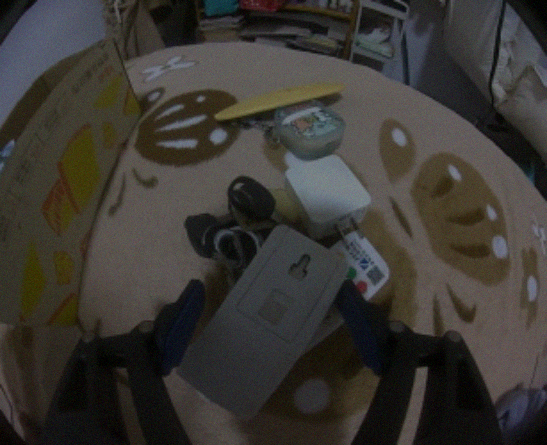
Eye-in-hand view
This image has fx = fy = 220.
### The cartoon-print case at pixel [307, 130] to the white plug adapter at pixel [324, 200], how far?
64 mm

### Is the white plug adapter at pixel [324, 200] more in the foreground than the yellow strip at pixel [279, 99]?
yes

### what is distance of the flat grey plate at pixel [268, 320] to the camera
98 mm

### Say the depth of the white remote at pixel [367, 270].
123 mm

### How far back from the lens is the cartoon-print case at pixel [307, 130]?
159 mm

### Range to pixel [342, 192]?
135 mm

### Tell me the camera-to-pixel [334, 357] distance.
115 mm

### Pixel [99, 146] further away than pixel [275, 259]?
yes

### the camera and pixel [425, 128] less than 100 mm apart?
no

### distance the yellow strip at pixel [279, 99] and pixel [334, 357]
206 mm

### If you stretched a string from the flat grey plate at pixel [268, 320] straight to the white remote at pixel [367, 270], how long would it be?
67 mm

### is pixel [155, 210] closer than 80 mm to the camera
no

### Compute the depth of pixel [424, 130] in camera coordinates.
206 mm

